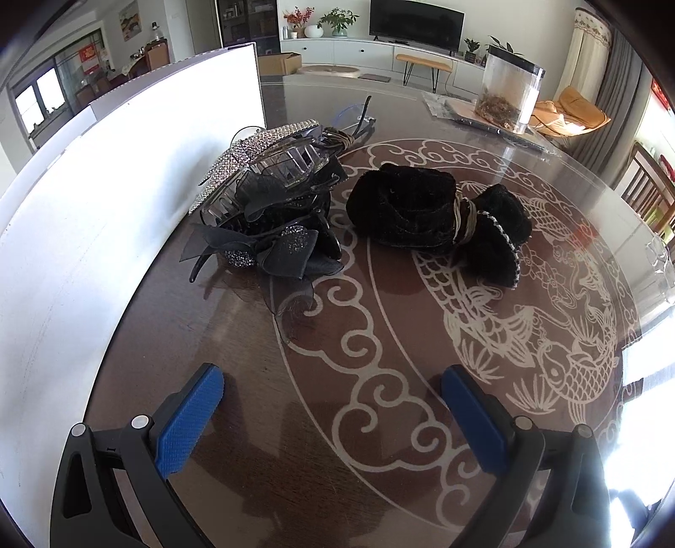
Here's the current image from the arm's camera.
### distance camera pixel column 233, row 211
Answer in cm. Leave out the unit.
13.0

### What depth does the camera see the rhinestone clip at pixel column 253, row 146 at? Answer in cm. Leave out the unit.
11.7

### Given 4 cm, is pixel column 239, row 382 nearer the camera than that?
No

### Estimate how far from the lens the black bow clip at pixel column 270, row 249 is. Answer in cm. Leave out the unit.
11.6

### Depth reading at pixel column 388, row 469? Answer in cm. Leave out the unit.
9.2

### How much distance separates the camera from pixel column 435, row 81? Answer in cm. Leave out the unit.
159.2

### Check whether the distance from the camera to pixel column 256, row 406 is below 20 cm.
Yes

